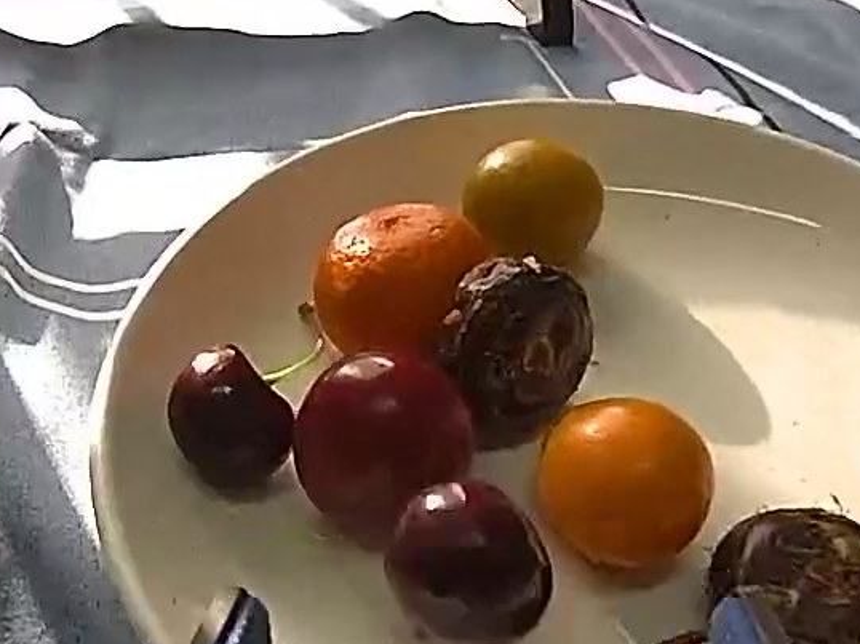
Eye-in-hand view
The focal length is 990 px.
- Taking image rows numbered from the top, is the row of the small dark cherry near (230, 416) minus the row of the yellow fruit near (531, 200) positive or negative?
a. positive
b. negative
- a.
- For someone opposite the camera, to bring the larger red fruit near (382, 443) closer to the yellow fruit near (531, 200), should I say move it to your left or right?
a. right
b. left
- b.
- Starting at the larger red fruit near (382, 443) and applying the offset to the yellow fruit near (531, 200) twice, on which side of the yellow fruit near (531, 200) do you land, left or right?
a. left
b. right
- b.
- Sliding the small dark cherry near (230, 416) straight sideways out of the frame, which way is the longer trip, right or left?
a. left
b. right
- b.
